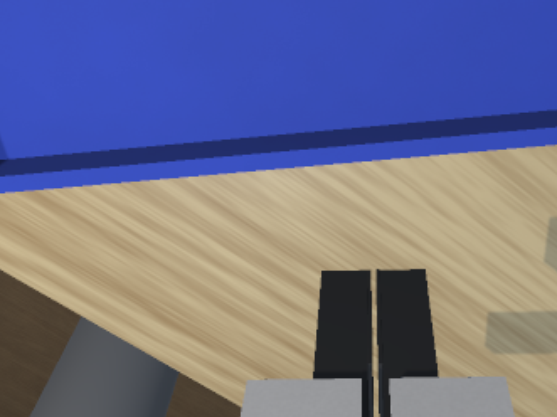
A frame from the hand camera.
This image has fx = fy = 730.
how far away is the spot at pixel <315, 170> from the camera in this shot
28.2 cm.

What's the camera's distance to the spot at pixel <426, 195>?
Around 28.3 cm.

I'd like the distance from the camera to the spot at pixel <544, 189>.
Depth: 27.6 cm.

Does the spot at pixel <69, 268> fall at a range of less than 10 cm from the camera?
Nope.

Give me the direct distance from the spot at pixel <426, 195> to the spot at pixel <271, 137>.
About 6.5 cm apart.

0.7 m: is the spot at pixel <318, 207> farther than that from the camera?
Nope.

